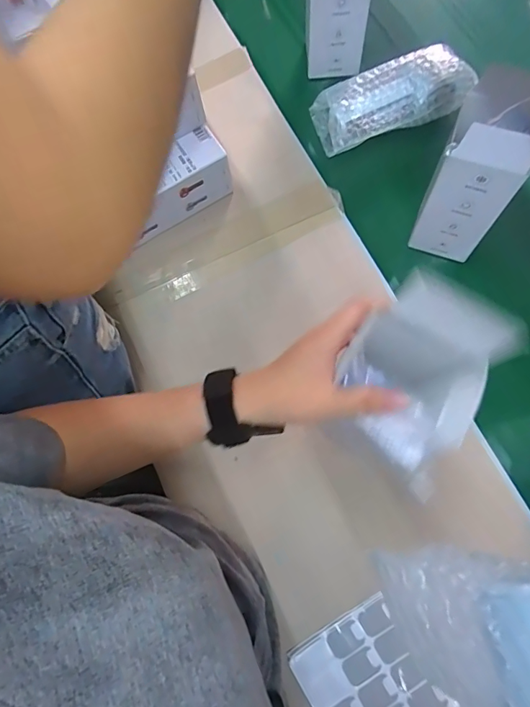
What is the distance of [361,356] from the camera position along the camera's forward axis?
1.018 ft

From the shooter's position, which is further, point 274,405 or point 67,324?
point 67,324

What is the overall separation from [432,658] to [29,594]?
0.643 feet

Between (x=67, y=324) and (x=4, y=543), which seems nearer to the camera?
(x=4, y=543)

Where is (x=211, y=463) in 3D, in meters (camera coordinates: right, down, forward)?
(-0.065, 0.133, 0.535)

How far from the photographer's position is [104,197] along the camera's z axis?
0.657 feet

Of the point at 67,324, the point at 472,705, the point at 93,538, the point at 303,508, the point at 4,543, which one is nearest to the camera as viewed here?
the point at 4,543

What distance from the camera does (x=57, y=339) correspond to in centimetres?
34.9

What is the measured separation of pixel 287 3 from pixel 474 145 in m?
0.799

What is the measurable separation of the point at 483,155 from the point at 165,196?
33.9cm

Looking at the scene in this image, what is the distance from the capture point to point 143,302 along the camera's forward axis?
543mm

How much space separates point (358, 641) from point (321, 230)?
45.4 centimetres

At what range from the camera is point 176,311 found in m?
0.551

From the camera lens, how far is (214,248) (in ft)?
1.849

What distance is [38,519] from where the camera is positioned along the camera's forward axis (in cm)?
18.0

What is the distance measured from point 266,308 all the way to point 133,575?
1.308 feet

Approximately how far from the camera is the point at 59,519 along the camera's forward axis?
7.32 inches

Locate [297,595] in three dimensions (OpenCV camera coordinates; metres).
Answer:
(0.034, 0.257, 0.471)

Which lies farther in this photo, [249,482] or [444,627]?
[249,482]

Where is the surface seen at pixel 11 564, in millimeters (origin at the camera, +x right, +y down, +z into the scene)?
(-95, 79, 165)

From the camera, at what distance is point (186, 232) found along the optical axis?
571mm

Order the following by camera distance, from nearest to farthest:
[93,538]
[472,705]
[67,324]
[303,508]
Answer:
[93,538] → [472,705] → [67,324] → [303,508]

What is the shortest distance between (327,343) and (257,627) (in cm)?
23.0
